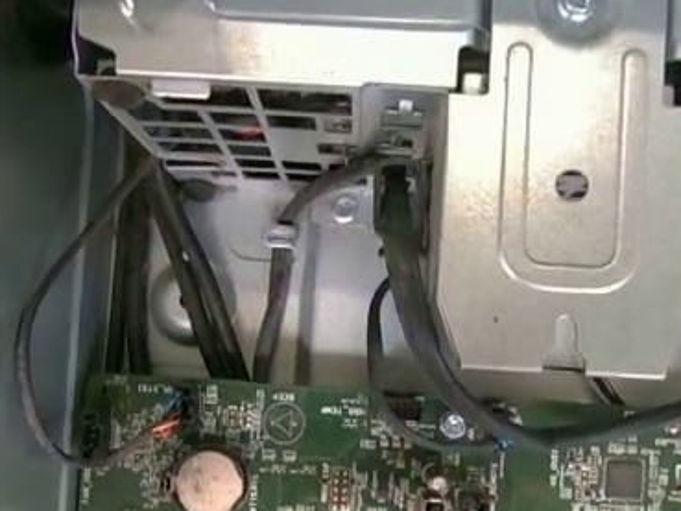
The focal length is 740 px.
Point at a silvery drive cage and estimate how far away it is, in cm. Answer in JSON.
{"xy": [567, 157], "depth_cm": 13.8}
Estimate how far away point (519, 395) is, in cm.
22.6
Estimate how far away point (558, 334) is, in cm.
13.8
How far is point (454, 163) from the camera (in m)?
0.139
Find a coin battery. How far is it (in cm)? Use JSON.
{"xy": [209, 480], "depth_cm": 21.3}
